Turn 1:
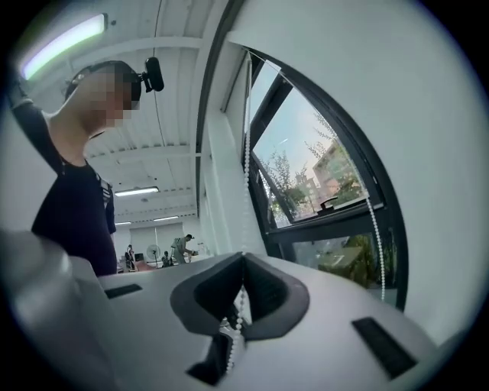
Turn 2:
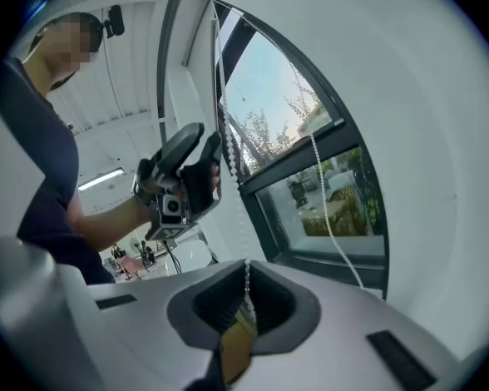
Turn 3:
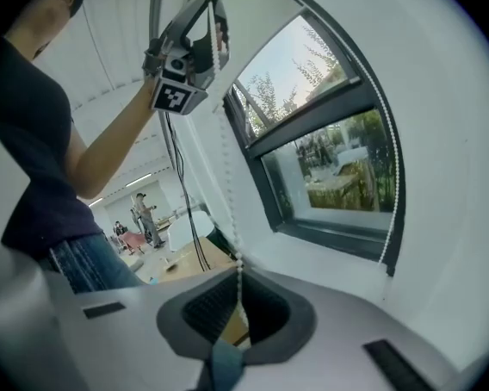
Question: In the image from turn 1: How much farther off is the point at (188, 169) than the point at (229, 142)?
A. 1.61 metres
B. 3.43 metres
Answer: A

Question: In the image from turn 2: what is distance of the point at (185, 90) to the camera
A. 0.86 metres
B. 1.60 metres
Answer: A

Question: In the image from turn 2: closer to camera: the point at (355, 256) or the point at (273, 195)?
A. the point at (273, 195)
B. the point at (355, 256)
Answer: B

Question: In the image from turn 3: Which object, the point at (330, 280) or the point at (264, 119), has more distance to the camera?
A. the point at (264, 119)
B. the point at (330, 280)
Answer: A

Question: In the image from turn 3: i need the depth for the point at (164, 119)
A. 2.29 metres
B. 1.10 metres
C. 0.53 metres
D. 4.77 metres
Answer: A

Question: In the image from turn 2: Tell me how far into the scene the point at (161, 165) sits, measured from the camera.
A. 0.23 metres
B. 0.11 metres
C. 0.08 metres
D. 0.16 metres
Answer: D

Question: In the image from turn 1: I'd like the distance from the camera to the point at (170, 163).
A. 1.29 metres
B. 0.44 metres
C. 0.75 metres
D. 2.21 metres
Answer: D

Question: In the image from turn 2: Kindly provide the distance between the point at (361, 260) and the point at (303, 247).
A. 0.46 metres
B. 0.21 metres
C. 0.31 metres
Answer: A

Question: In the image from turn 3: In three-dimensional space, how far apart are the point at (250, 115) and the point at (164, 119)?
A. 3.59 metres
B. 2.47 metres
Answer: B

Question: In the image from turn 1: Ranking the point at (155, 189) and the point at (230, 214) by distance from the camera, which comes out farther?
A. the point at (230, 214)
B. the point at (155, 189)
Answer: B

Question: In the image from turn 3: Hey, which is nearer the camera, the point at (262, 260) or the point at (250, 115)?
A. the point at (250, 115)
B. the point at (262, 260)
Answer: B

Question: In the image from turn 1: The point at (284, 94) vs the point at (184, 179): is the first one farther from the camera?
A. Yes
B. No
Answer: B

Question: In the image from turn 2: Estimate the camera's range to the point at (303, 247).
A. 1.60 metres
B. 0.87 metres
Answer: B

